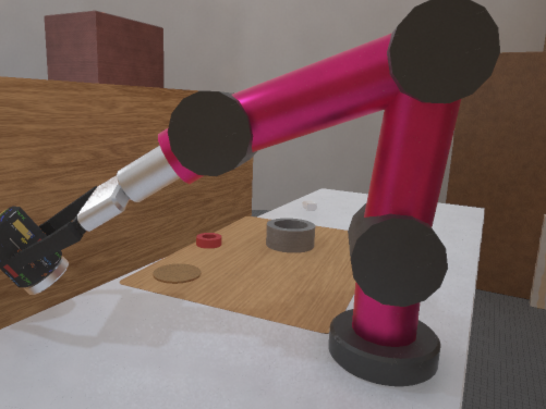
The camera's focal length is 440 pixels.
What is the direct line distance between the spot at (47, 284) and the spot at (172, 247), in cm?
Approx. 79.6 cm
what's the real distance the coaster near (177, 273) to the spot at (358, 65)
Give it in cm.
Approx. 49.2 cm
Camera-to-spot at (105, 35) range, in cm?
Approx. 165.4 cm
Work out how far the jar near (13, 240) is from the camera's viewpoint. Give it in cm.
Approx. 56.9 cm
